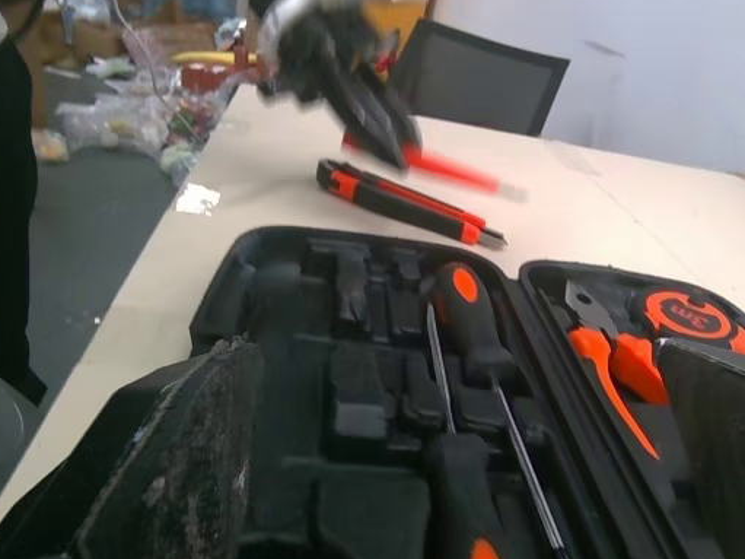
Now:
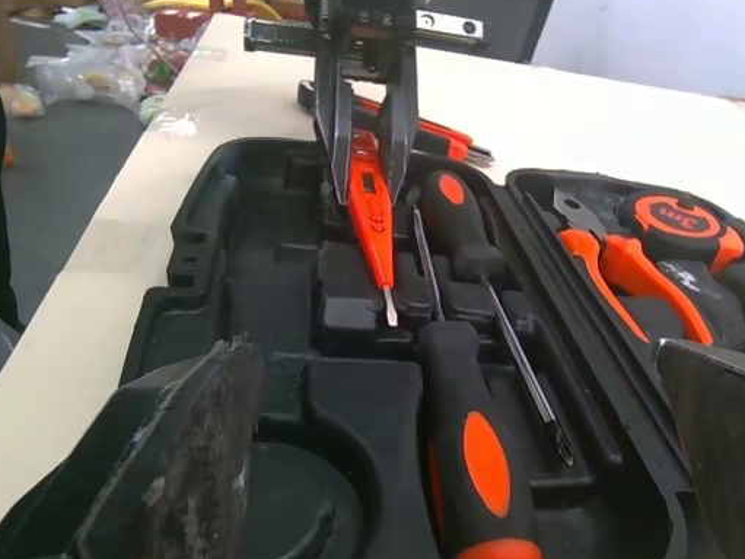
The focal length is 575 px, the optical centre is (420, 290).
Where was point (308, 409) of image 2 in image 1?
[315, 533]
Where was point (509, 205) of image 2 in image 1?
[521, 301]
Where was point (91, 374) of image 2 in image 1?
hidden
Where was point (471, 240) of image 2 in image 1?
[483, 341]
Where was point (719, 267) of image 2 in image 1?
hidden
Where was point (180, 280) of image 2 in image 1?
hidden
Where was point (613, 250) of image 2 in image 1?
[623, 351]
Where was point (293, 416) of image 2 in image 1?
[300, 538]
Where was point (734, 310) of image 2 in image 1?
out of view
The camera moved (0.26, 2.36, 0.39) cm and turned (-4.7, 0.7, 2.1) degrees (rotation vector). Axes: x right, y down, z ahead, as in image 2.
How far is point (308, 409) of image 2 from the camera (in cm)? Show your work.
Match in image 1: (315, 533)
Lens distortion: small
Corrected for the turn = (315, 533) rotated by (4.7, -0.7, -2.1) degrees = (319, 483)
Shift in y = 483 - 409 = 74 px
Pixels from centre = 483 - 290 = 193 px
Depth = (focal length * move down - pixels from centre * move ahead) / shift = (575 * 2.36 - 193 * 0.39) / 74 = (1357 - 75.27) / 74 = 1281.73 / 74 = 17.3 cm
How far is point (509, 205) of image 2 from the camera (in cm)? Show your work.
Match in image 1: (521, 301)
Lens distortion: small
Corrected for the turn = (521, 301) rotated by (4.7, -0.7, -2.1) degrees = (513, 250)
Shift in y = 250 - 205 = 45 px
Pixels from centre = 250 - 290 = -40 px
Depth = (focal length * move down - pixels from centre * move ahead) / shift = (575 * 2.36 - (-40) * 0.39) / 45 = (1357 - (-15.6)) / 45 = 1372.6 / 45 = 30.5 cm
